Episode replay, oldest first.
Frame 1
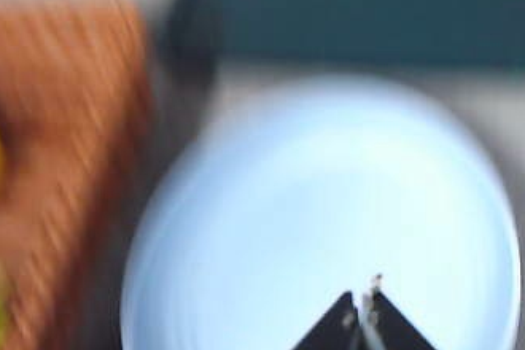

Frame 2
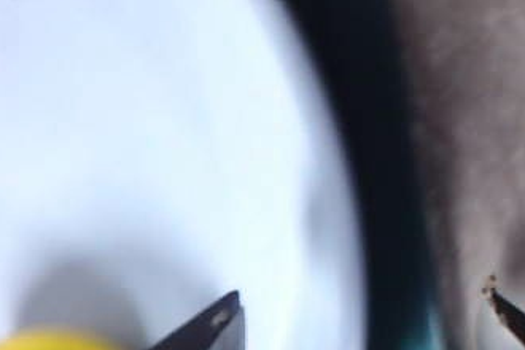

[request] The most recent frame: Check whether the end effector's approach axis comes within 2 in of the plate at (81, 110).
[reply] no
